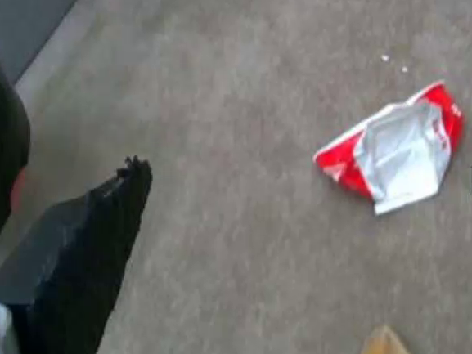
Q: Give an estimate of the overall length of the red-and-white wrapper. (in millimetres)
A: About 133mm.
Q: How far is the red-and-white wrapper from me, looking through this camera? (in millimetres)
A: About 417mm.
